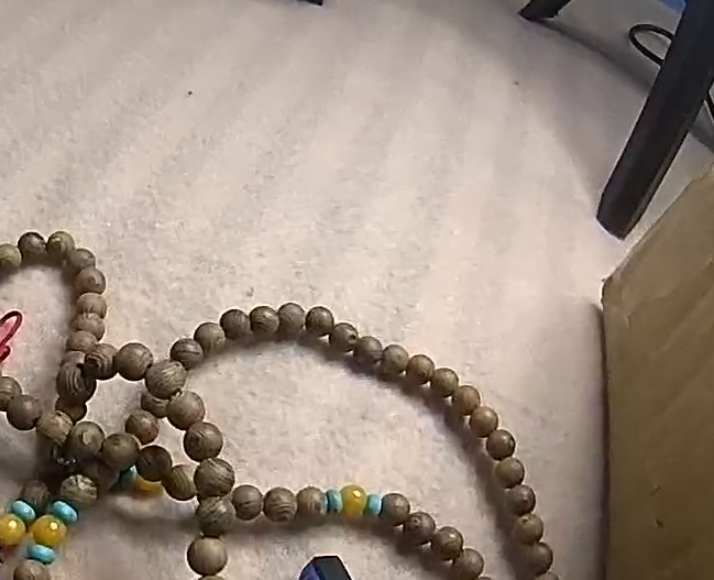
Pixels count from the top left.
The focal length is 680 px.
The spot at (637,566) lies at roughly 0.123 m from the camera.
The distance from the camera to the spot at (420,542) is 0.129 m.
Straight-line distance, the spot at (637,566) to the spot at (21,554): 0.122 m.
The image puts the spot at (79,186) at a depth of 0.160 m.
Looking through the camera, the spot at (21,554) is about 0.104 m away.
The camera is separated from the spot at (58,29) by 0.198 m.
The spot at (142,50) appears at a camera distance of 0.200 m.
